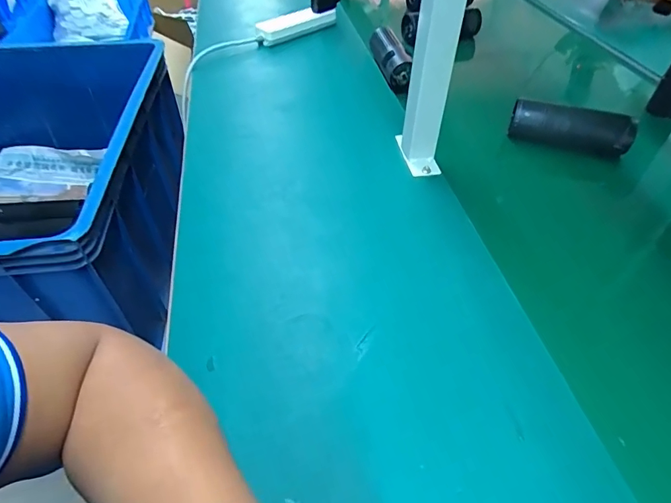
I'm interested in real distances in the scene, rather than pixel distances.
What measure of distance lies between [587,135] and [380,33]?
0.41 m

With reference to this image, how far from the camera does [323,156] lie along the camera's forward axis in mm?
597

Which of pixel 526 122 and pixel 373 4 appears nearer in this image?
pixel 526 122

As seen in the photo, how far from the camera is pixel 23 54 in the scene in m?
0.84

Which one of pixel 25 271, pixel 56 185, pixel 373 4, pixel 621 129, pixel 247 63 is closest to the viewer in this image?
pixel 25 271

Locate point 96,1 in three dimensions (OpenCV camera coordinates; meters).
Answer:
(-0.858, -0.899, 1.511)

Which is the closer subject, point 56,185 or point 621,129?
point 621,129

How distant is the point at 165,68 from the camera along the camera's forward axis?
32.53 inches

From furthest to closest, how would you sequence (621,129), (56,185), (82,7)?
1. (82,7)
2. (56,185)
3. (621,129)

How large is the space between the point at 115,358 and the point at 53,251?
232 mm

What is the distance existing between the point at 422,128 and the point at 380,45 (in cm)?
31.6

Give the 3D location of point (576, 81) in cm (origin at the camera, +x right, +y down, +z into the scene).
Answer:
(61.9, -43.6, 106.6)

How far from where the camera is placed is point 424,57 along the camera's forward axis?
48.9cm

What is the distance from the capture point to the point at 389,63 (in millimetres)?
708

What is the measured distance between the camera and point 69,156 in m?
0.93

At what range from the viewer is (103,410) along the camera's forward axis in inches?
11.42

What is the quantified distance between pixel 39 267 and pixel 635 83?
1518 millimetres

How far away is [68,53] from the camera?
2.765ft

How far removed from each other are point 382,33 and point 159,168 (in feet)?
1.63

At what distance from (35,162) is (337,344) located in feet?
2.92

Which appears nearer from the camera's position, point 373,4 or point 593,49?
point 593,49

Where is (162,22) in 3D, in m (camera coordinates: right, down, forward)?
(-0.727, -0.964, 1.767)

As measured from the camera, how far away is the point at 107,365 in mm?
309
